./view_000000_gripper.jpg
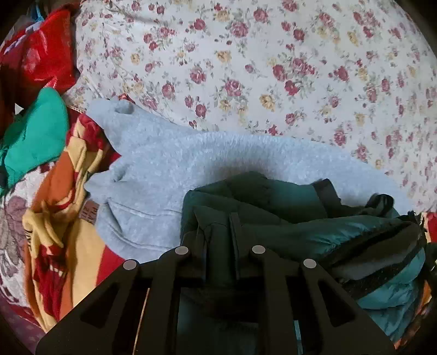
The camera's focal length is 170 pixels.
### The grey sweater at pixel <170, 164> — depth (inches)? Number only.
9.0

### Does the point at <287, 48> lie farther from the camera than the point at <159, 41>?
No

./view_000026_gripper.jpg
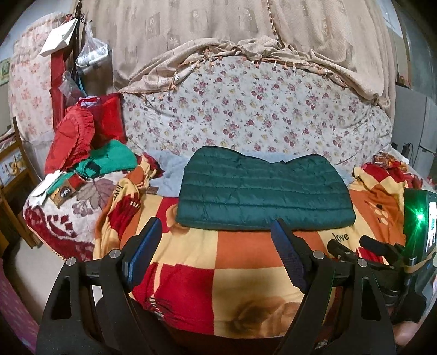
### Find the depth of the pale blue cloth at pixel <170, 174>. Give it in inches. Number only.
24.1

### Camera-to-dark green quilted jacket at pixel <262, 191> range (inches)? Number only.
14.3

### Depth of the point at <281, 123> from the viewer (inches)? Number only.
25.6

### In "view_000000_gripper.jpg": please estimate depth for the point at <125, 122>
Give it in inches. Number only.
8.8

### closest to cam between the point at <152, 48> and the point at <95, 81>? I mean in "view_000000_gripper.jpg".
point at <152, 48>

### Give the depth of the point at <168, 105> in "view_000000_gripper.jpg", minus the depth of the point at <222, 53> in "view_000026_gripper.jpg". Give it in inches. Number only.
-15.2

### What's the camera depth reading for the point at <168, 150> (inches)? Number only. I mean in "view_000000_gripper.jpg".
9.0

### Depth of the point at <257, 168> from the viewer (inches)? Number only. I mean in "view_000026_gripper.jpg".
17.6

